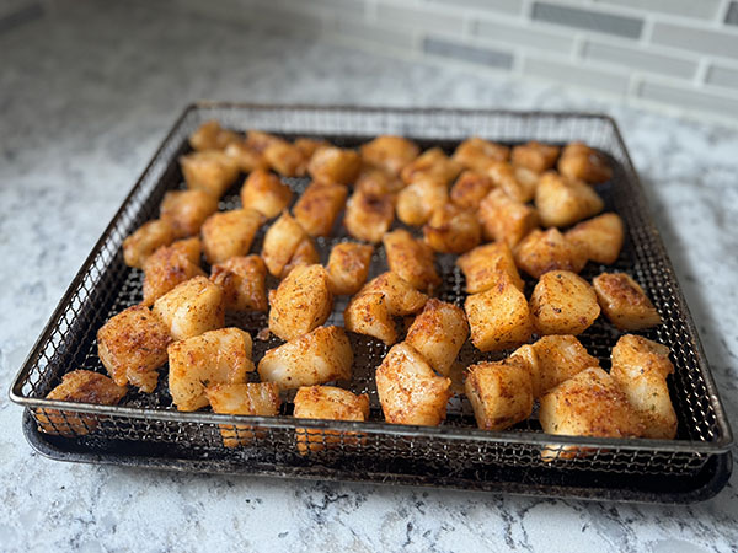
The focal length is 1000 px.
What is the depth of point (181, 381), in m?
0.408
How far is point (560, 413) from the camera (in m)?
0.392
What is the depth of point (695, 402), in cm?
41.0
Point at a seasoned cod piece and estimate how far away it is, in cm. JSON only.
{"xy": [588, 409], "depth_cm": 38.5}
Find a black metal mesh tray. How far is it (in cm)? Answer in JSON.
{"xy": [380, 438], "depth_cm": 39.1}
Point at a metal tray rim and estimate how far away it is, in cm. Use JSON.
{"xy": [401, 478], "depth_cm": 38.8}
